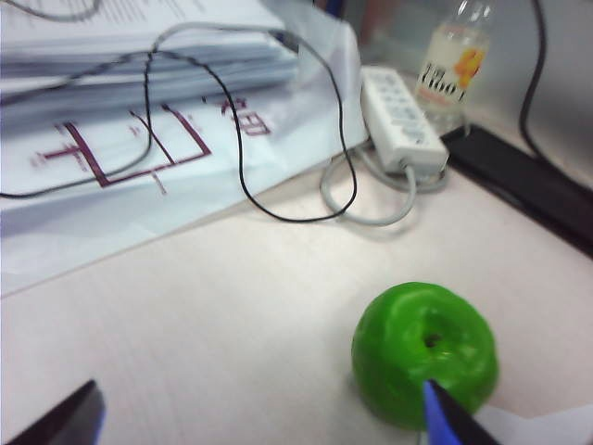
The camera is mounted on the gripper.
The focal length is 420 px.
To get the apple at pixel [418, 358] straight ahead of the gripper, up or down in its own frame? down
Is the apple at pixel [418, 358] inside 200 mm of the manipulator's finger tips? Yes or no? yes
